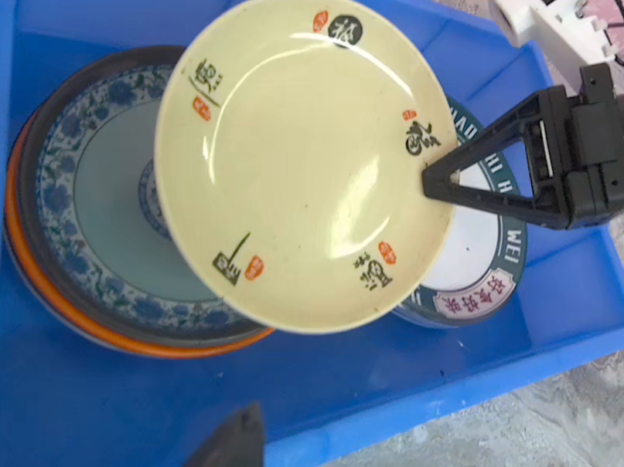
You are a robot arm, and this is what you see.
what depth is the surface at <38, 34> at
Report lengths in meters. Round it. Leave out the unit. -> 0.32
What's the depth of the surface at <374, 168> in this frame, in meters? Round it. Leave out the unit. -> 0.28
Can you tell how far the surface at <478, 244> is from the camera, in meters? Round it. Leave out the unit. -> 0.39
From where this photo was taken, how far away is the surface at <380, 52>, in meters? Round it. Leave out the unit. -> 0.27
Tell me the distance between the surface at <124, 254> and the surface at <478, 244>. Report lengths in meters. Round it. Leave out the unit. -> 0.24
Estimate how far from the lens the surface at <428, 192> is. Report lengths in meters. Round it. Leave out the unit. -> 0.28
Is the surface at <124, 254> at less than 0.7m from the camera? (yes/no) -> yes
The surface at <330, 7> is how far from the camera, in meters? Round it. Leave out the unit. -> 0.25
